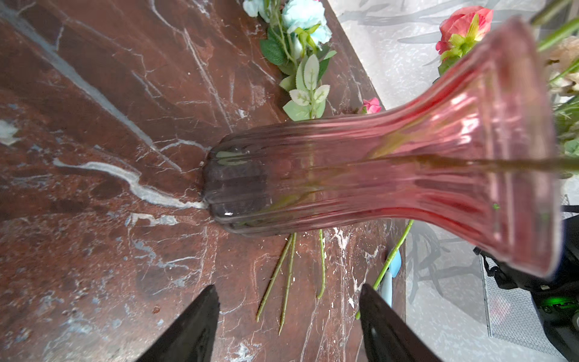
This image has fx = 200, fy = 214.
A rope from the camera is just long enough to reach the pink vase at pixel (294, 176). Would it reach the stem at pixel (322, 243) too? No
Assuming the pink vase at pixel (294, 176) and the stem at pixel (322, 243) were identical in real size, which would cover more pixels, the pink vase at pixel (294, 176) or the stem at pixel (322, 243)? The pink vase
